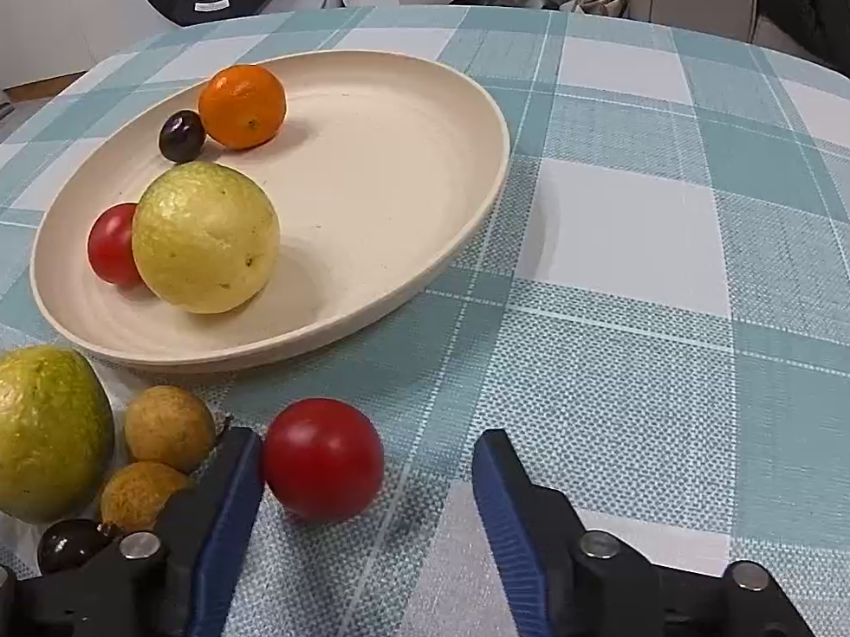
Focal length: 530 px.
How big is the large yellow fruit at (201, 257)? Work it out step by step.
Actual size ≈ 4.6 cm
Endpoints: (192, 313), (218, 165)
Size in pixels = sqrt((218 - 192)^2 + (313 - 165)^2) = 150 px
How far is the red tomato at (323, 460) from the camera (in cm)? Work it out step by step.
Actual size ≈ 2.8 cm
Endpoints: (323, 398), (323, 522)
Size in pixels = 522 - 398 = 124 px
Distance from the camera = focal length * actual size / size in pixels = 530 * 2.8 / 124 = 12.0 cm
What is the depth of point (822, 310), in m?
0.139
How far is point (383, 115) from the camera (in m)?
0.240
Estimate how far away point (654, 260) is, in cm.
16.7
